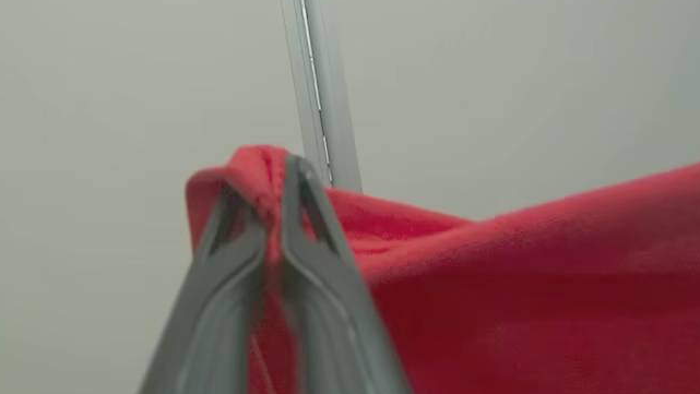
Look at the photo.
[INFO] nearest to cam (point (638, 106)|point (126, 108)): Point (126, 108).
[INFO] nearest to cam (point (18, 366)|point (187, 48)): Point (18, 366).
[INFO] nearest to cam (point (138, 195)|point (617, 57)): Point (138, 195).
